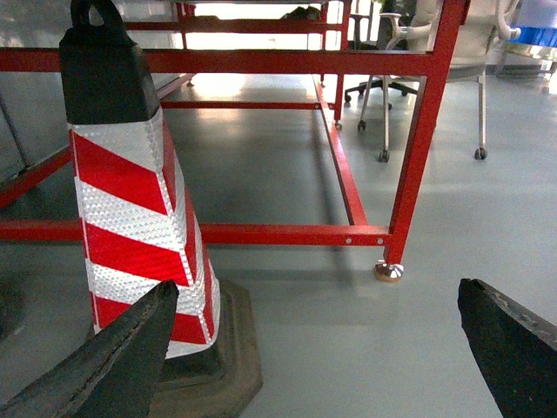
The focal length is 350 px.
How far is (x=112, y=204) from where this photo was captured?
0.488m

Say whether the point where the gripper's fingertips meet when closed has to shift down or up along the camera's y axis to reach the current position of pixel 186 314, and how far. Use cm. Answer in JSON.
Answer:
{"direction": "down", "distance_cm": 14.6}

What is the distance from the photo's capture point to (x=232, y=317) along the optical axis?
781 mm

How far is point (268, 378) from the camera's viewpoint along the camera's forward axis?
2.267 ft

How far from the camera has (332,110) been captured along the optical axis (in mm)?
2066

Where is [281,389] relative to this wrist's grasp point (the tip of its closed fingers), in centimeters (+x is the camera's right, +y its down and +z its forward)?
(-1.5, 31.3, 57.0)

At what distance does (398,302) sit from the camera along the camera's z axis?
2.847 feet

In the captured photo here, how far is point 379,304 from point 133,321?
855 millimetres

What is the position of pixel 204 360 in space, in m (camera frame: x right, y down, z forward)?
(-0.149, 0.268, 0.641)

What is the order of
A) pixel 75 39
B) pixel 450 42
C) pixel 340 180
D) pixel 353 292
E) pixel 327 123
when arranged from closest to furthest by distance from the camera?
1. pixel 75 39
2. pixel 450 42
3. pixel 353 292
4. pixel 340 180
5. pixel 327 123

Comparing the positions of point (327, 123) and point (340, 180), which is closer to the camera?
point (340, 180)

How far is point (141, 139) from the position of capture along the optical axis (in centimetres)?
46.4

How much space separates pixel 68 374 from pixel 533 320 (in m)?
0.101

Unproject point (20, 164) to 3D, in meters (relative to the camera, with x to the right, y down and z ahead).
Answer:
(-0.980, -0.193, 1.283)

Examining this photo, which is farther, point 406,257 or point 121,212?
point 406,257

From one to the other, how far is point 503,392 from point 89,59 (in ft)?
1.650

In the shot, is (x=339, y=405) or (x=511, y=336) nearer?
(x=511, y=336)

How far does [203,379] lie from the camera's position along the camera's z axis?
2.111 feet

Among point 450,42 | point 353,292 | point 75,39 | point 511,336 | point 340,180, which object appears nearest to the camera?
point 511,336

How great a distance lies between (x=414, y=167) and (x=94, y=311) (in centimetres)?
68.3

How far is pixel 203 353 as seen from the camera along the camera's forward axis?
0.635 metres

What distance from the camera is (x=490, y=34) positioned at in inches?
61.86

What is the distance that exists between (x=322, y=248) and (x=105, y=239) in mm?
671

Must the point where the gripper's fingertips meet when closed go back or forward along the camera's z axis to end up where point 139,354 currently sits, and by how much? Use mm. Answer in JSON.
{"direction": "back", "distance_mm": 24}

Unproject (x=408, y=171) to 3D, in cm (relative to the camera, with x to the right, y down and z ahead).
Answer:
(27.5, -10.0, 77.4)

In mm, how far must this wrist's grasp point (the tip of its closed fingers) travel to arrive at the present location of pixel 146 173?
437
